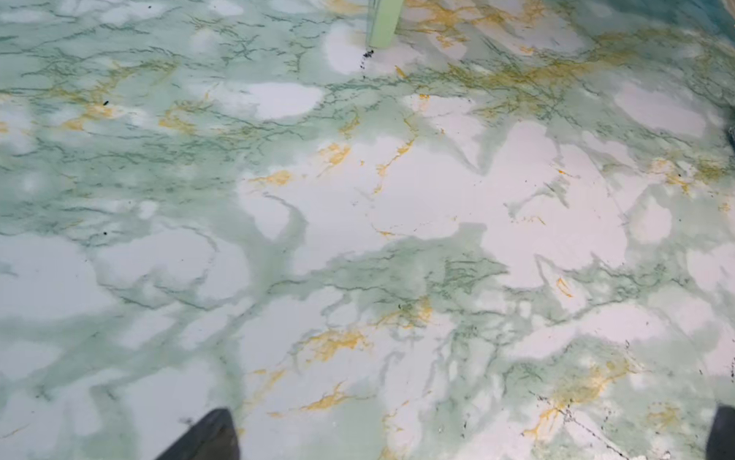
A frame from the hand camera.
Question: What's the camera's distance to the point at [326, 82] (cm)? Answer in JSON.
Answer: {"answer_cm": 29.2}

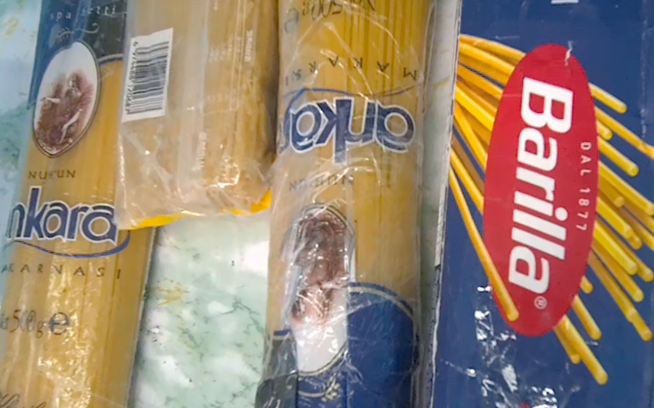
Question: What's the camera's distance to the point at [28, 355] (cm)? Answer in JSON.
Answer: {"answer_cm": 25.9}

